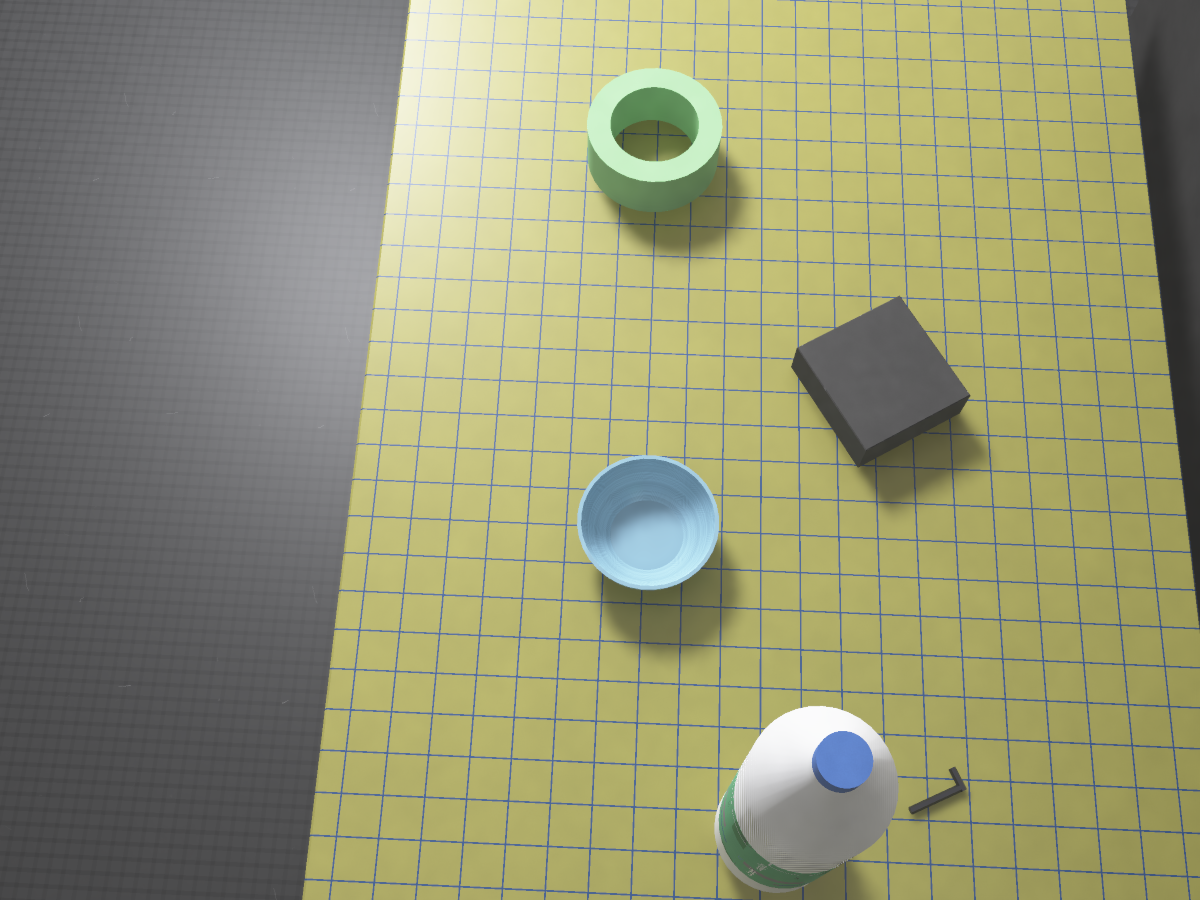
The image puts the hex key near (x=942, y=794) at a depth of 102.4 cm.
The distance between the lens and point (x=601, y=496) is 109.5 cm.
From where the picture was taken, the bowl near (x=648, y=522) is about 110.3 cm away.
The camera is separated from the bottle near (x=806, y=799) by 75.9 cm.
Straight-line distance, point (x=601, y=496) to the bottle near (x=806, y=799): 38.6 cm.
The estimated depth of point (x=932, y=394) from the camera is 110.8 cm.
